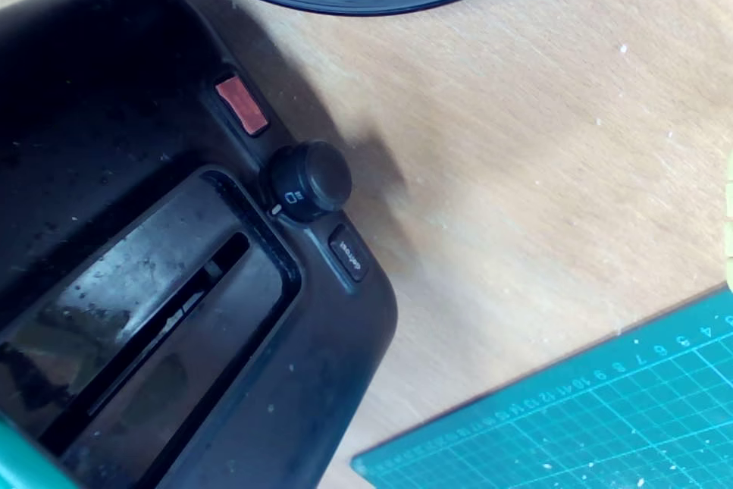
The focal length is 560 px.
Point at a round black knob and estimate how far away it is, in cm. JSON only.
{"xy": [310, 177], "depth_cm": 25.5}
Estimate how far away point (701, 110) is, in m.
0.245
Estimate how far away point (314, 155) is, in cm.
26.0
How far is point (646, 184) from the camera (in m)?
0.274
